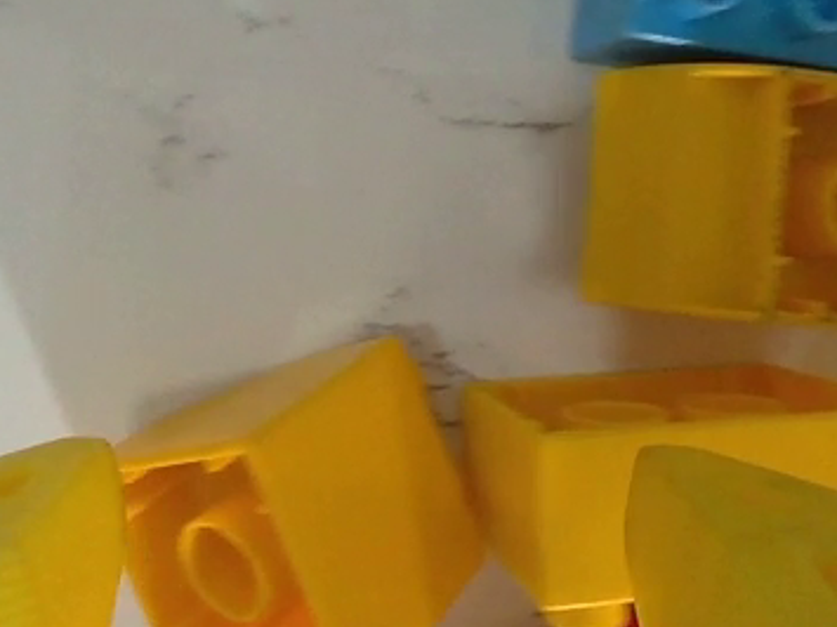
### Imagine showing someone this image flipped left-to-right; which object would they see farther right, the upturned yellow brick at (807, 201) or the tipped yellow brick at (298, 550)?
The tipped yellow brick

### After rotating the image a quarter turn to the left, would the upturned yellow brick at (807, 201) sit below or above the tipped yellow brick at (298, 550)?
Above

